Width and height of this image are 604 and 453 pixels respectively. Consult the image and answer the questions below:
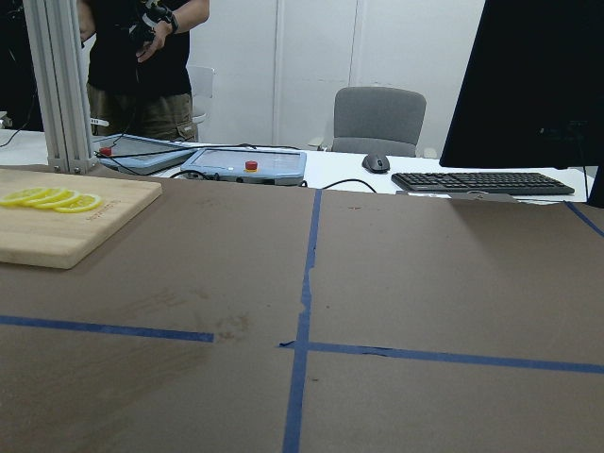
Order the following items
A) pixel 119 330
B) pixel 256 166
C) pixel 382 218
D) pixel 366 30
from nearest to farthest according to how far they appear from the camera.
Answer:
pixel 119 330 → pixel 382 218 → pixel 256 166 → pixel 366 30

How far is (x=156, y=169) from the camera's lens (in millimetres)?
1070

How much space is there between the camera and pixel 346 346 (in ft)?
1.15

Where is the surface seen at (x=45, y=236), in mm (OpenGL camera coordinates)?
(-272, -12, -461)

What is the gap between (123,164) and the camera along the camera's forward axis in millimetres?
1034

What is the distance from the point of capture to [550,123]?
75.7 centimetres

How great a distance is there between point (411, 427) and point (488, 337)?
13.4cm

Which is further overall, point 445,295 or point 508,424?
point 445,295

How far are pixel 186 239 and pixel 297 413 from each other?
285 mm

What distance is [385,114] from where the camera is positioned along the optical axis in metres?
2.12

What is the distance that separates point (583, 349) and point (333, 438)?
239mm

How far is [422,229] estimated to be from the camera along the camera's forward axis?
583 millimetres

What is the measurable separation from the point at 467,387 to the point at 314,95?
235.7 centimetres

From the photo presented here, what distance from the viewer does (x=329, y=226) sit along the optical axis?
578 mm

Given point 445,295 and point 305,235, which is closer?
point 445,295

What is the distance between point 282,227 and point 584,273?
35.7 cm

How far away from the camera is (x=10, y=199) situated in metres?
0.53

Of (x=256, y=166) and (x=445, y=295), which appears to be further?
(x=256, y=166)

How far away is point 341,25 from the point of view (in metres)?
2.35

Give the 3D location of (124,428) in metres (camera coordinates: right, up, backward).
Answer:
(-0.110, -0.125, -0.267)

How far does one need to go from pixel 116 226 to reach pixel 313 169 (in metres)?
0.74

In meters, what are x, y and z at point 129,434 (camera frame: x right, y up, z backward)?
(-0.105, -0.127, -0.264)

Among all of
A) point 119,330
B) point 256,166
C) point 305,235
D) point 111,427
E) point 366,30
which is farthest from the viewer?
point 366,30
